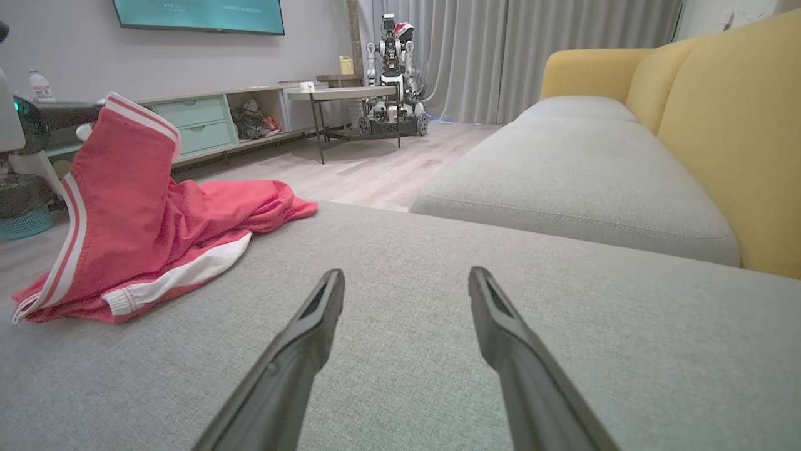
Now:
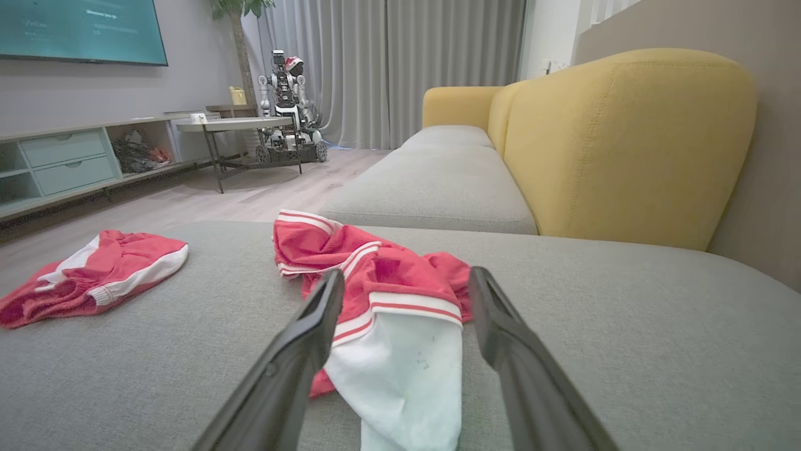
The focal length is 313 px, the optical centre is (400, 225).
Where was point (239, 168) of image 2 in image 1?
[341, 139]
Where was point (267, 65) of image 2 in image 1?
[377, 32]
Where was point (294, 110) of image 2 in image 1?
[399, 79]
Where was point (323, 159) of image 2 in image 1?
[423, 133]
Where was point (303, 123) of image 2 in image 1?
[406, 94]
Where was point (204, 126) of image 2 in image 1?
[311, 95]
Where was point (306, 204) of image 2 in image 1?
[402, 181]
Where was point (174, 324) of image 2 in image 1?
[192, 367]
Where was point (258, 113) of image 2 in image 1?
[363, 82]
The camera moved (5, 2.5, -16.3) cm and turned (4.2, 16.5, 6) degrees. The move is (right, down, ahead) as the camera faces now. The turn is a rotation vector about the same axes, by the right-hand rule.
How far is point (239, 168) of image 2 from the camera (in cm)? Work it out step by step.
Match in image 1: (341, 139)
Lens distortion: small
With the camera's turn undone = (341, 139) rotated by (-4.2, -16.5, -6) degrees = (233, 168)
Parallax in x = 233 - 239 = -6 px, too small to triangulate
Depth: about 266.4 cm
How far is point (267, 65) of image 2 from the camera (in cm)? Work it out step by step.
Match in image 1: (377, 32)
Lens distortion: small
With the camera's turn undone = (377, 32) rotated by (-4.2, -16.5, -6) degrees = (265, 58)
Parallax in y = 58 - 65 = -7 px, too small to triangulate
Depth: about 341.2 cm
